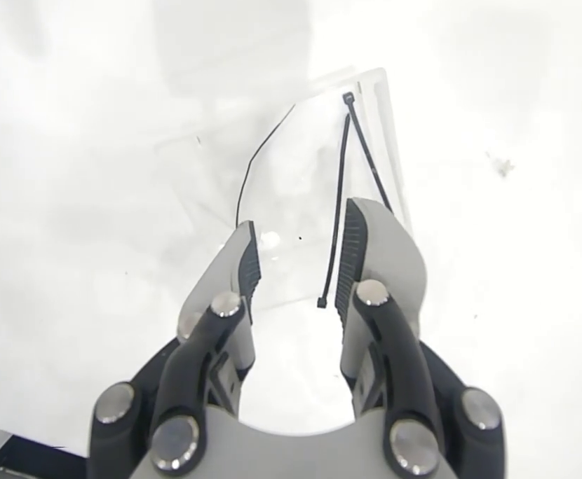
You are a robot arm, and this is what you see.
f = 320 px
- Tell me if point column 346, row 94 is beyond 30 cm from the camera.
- no
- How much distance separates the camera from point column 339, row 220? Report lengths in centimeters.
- Point column 339, row 220 sits about 18.1 cm away.
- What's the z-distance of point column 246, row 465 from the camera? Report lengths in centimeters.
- Roughly 5.9 cm.
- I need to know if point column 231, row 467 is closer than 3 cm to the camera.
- no
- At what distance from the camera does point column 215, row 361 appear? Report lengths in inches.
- Around 3.0 in.
